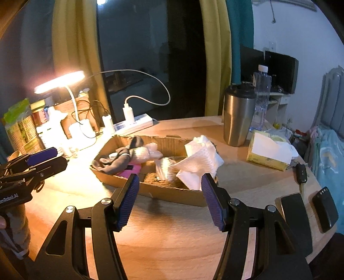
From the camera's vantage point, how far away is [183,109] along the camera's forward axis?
101.6 centimetres

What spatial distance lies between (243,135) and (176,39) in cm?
82.9

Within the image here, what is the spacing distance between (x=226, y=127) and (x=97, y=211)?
0.359 meters

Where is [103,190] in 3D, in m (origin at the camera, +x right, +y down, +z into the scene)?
(-0.161, 0.118, 0.274)

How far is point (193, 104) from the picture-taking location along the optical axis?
1.016 metres

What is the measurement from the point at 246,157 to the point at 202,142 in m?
0.164

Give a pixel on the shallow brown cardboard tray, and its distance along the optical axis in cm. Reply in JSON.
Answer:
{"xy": [172, 191], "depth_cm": 20.0}

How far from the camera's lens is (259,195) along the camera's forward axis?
21.8cm

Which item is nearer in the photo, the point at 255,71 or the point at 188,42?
the point at 188,42

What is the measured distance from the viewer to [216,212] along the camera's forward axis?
7.5 cm

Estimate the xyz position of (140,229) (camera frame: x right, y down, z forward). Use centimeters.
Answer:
(-5.4, 16.2, 20.1)

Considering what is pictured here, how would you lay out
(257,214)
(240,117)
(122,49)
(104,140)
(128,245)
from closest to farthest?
(257,214)
(128,245)
(240,117)
(104,140)
(122,49)

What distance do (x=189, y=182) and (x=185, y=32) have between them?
3.274 ft

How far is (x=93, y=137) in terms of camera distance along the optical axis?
444 mm

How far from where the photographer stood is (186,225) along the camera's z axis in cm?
20.1

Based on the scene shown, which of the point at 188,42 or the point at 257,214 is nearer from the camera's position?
the point at 257,214

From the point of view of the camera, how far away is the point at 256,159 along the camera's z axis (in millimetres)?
282

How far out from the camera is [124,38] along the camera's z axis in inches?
23.55
